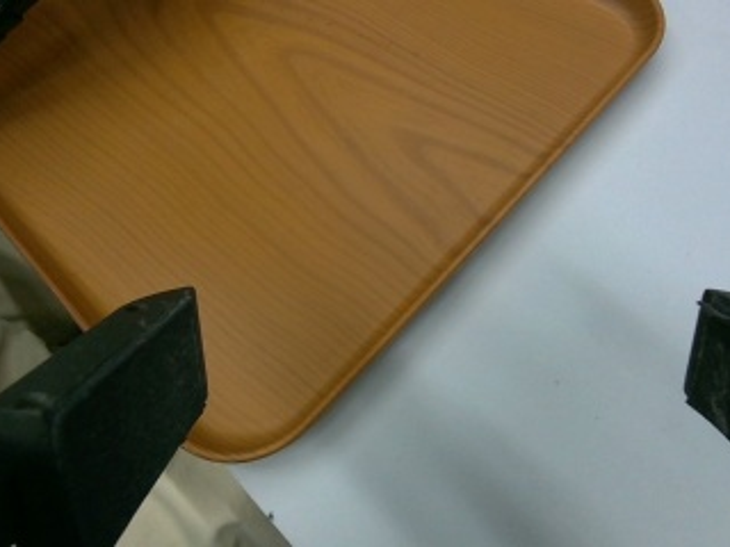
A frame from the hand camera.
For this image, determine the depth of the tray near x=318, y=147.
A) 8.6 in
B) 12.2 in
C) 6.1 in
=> A
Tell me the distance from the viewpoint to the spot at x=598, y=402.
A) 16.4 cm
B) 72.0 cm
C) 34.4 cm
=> A
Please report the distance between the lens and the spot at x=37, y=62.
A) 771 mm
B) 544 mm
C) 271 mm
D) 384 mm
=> C
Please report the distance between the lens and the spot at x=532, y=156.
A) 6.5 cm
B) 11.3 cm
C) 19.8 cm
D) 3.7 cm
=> C
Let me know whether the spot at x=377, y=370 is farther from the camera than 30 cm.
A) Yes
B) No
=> B
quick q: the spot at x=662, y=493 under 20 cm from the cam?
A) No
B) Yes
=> B
